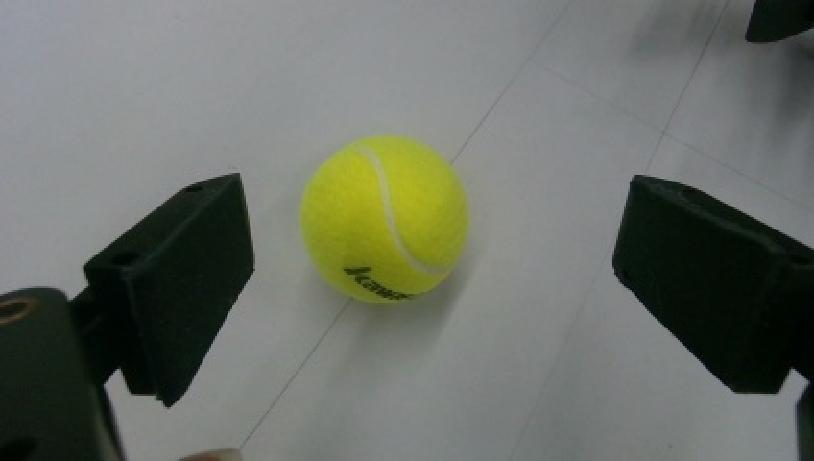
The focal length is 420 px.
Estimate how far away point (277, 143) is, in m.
0.220
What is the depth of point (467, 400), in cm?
17.6
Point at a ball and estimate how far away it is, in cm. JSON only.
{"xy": [384, 219], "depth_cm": 14.0}
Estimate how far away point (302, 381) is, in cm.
17.2
